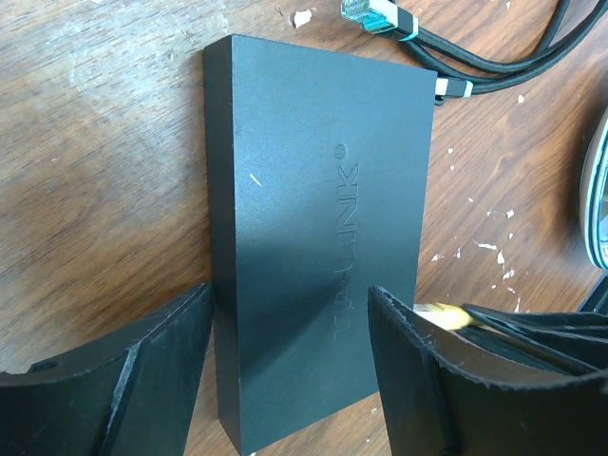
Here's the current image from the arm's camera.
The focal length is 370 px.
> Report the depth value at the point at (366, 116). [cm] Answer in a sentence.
The point at (366, 116) sits about 14.4 centimeters away.
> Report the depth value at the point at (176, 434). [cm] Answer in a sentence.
The point at (176, 434) sits about 10.6 centimeters away.
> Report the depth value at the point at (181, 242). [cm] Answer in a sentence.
The point at (181, 242) sits about 14.2 centimeters away.
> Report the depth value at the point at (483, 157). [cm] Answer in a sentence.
The point at (483, 157) sits about 24.4 centimeters away.
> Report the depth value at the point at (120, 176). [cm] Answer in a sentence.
The point at (120, 176) sits about 12.5 centimeters away.
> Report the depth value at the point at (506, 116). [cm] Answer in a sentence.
The point at (506, 116) sits about 25.0 centimeters away.
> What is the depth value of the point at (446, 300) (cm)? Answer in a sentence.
It's 25.7 centimeters away.
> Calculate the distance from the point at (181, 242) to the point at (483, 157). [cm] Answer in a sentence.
I get 20.1 centimeters.
